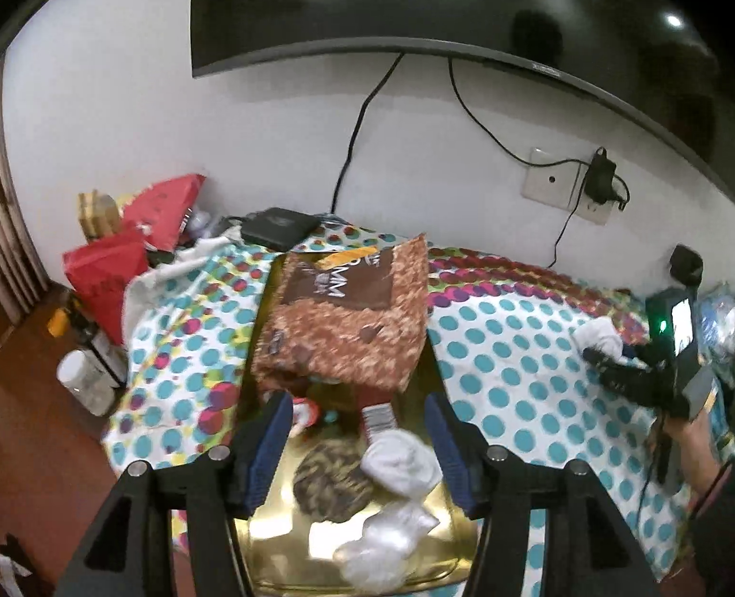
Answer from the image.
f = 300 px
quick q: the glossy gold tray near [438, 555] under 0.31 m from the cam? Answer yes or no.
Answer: Yes.
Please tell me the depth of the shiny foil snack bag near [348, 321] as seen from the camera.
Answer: 0.198 m.
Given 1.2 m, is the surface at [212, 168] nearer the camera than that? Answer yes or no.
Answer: Yes.
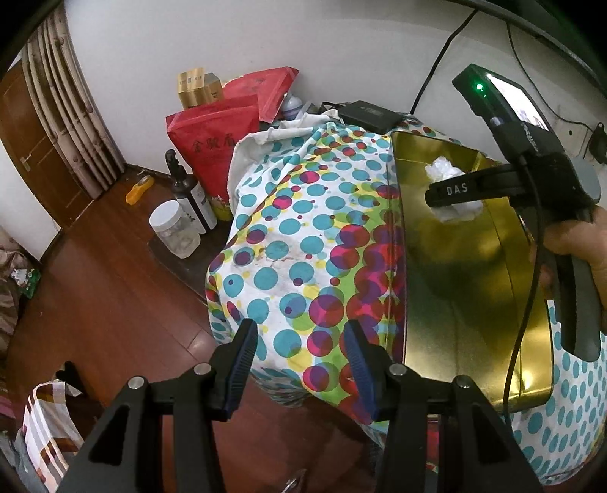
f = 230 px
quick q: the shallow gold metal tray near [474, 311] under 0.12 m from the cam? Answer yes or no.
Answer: No.
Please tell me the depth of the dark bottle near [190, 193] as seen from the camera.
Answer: 0.388 m.
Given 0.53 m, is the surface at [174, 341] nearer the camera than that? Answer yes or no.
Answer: No.
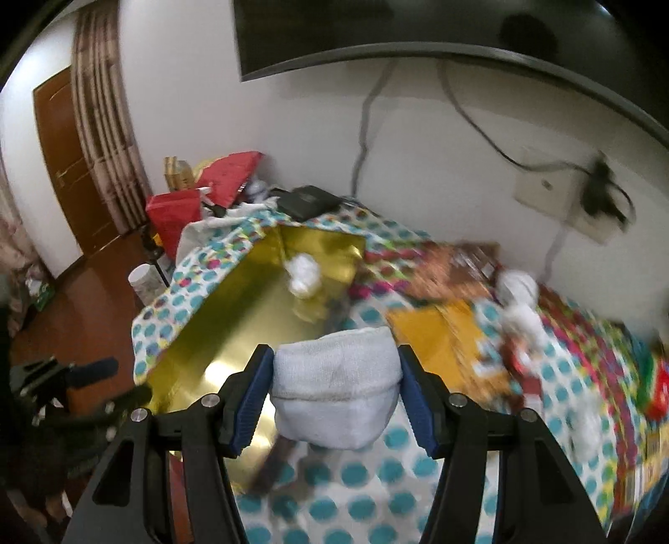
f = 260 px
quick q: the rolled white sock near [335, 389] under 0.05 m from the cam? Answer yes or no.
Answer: No.
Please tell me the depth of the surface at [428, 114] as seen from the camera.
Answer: 0.318 m.
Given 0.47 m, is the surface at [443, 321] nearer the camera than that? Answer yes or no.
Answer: Yes.
